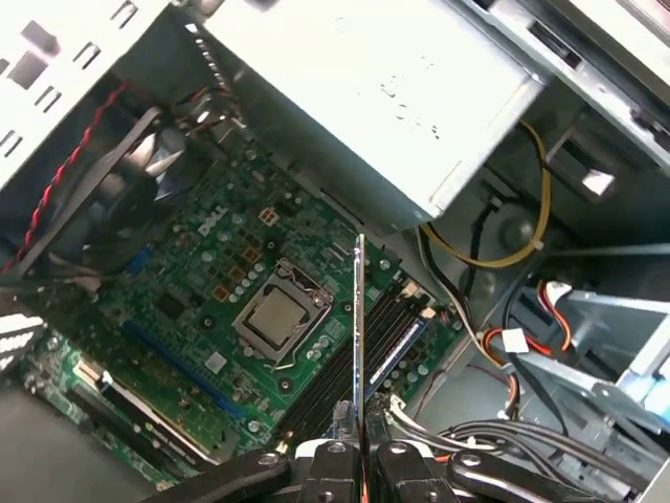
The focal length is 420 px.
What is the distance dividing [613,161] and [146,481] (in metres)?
0.36

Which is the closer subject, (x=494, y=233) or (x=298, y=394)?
(x=298, y=394)

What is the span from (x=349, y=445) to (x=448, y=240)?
0.785 feet

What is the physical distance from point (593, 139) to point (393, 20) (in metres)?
0.10

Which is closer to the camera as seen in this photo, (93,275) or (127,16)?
(127,16)

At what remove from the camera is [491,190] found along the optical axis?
1.096 ft

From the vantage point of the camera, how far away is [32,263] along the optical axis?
6.68 inches

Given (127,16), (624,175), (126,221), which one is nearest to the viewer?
(127,16)

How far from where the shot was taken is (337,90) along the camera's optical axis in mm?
177

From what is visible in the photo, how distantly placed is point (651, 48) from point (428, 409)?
0.27 metres

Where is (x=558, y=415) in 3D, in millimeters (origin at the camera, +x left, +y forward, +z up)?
(-138, 253, -97)

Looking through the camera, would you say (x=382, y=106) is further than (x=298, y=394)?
No

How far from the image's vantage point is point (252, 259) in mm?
307

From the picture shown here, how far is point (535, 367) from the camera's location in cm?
24.0

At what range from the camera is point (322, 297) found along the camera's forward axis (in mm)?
314

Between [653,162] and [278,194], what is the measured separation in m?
0.23

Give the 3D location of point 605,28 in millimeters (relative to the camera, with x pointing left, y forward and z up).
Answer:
(-111, 167, 93)

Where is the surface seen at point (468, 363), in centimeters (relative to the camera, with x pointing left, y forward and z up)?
(-10.9, 33.3, -8.5)

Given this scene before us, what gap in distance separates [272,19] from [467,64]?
86 mm

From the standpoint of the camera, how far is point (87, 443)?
0.30 m

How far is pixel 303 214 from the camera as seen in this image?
0.32 meters

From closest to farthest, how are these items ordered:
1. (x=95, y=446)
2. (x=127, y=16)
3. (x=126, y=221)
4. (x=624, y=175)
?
(x=127, y=16) → (x=624, y=175) → (x=126, y=221) → (x=95, y=446)

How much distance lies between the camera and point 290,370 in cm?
31.4
